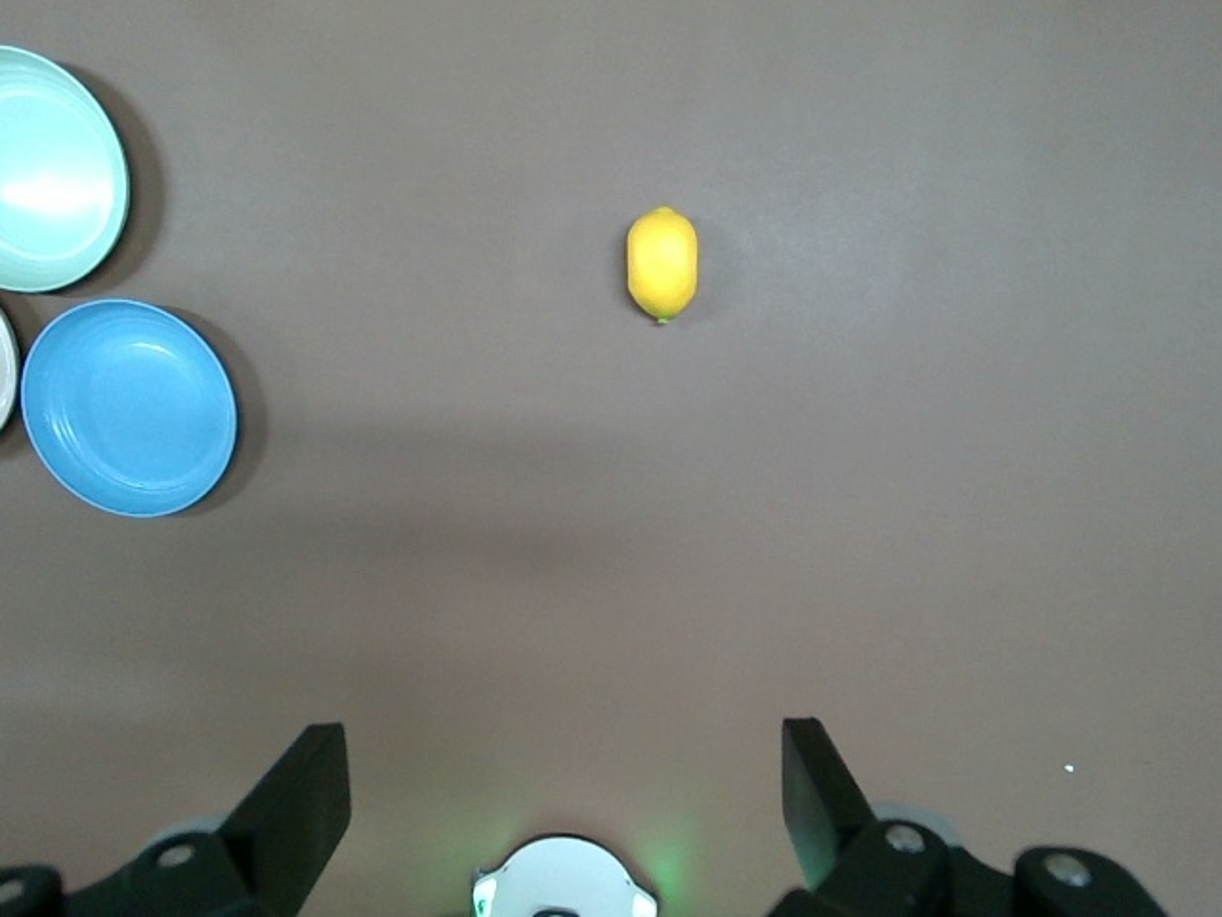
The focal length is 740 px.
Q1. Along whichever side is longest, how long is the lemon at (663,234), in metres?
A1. About 0.093 metres

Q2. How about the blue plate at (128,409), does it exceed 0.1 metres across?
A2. Yep

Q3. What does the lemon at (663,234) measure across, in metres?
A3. About 0.056 metres

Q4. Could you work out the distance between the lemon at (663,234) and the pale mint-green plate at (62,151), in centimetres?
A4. About 53.1 centimetres

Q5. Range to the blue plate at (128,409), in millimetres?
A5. About 680 millimetres

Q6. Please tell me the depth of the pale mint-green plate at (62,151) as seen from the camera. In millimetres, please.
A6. About 638 millimetres

